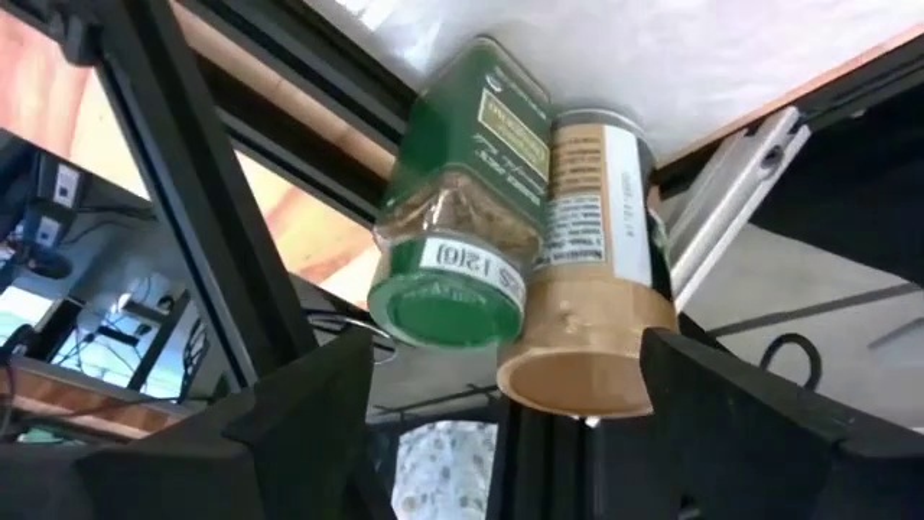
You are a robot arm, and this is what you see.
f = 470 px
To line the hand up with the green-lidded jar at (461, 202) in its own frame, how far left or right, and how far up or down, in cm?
The gripper should go 1.2 centimeters left and 2.7 centimeters up.

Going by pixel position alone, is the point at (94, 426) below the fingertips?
Yes.

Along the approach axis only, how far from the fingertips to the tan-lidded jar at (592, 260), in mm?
About 40 millimeters, forward only.

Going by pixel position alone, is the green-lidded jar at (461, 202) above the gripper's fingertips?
Yes.

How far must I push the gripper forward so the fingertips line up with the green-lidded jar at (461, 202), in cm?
3.3 centimeters.

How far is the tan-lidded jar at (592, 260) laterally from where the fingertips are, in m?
Looks like 0.029 meters right.

